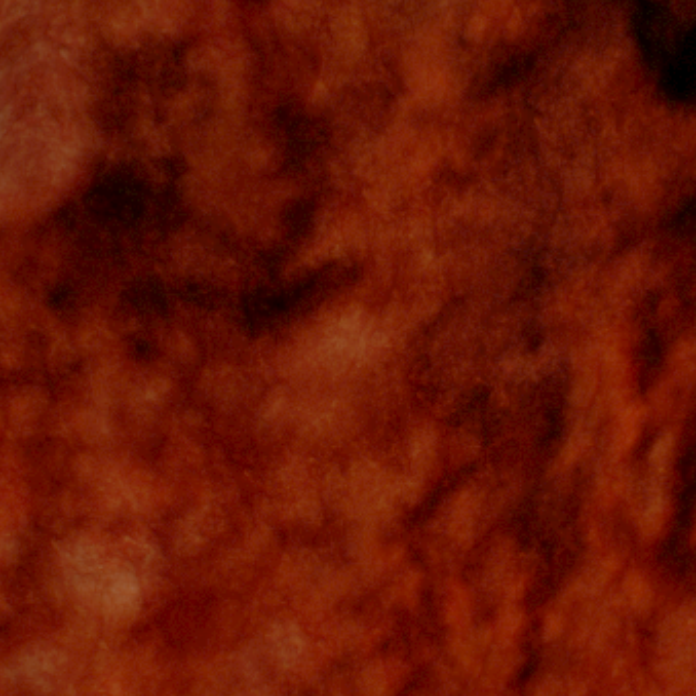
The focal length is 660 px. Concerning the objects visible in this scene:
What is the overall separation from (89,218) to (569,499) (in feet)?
4.46

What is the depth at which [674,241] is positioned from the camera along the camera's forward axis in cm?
182

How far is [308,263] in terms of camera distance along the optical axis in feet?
4.97

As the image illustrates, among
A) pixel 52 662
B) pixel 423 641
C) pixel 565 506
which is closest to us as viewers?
pixel 52 662

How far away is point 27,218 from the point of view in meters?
1.55

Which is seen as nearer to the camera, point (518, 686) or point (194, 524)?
point (194, 524)

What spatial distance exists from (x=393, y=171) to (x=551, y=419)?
0.73 m

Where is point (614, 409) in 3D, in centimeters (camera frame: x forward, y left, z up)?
(175, -72, -17)

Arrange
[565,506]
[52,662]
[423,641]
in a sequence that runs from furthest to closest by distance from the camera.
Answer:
[565,506] > [423,641] > [52,662]

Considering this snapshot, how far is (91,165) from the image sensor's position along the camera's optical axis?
1.55m

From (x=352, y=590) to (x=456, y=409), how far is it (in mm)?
508

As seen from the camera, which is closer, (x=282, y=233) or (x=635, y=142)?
(x=282, y=233)

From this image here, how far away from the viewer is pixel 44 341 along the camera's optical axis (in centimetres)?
150

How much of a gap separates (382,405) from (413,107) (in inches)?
26.7

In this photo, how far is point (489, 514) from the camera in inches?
64.0

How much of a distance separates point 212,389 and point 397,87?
0.80 meters

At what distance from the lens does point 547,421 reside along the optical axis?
168 centimetres

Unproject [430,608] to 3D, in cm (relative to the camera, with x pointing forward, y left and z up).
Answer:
(156, -21, -66)

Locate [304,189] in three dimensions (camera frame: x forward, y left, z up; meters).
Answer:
(1.54, 0.09, 0.34)

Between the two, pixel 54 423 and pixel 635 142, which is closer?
pixel 54 423

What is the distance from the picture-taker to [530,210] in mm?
1691

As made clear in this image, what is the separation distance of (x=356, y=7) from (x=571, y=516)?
133 cm

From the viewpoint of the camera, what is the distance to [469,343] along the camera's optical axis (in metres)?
1.63
